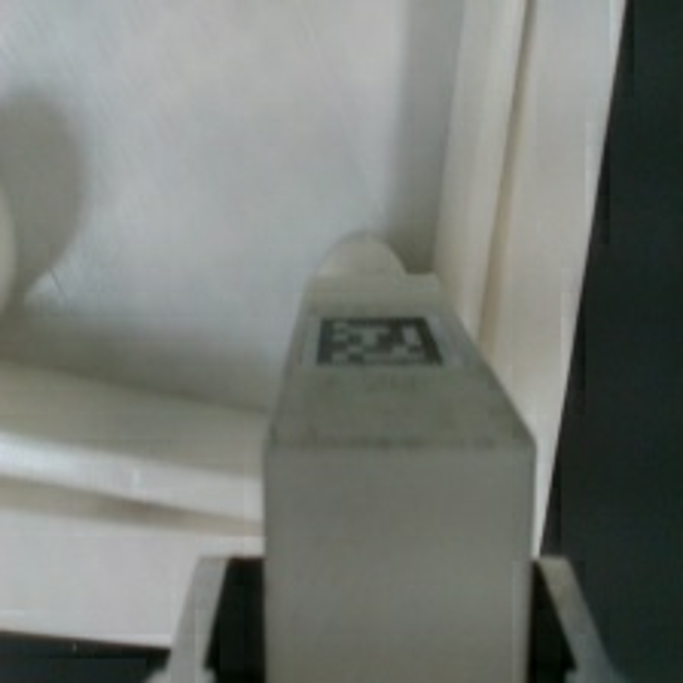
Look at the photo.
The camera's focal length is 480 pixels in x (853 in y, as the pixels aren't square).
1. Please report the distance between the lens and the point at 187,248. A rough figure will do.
The depth is 0.14 m.
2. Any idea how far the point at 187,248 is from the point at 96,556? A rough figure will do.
Estimated: 0.05 m.
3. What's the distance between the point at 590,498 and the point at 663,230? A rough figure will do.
About 0.05 m, straight-line.
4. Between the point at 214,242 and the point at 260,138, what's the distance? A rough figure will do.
Close to 0.02 m.
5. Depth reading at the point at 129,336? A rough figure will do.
It's roughly 0.14 m from the lens.
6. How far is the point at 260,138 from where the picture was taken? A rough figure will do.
The point at 260,138 sits about 0.13 m away.
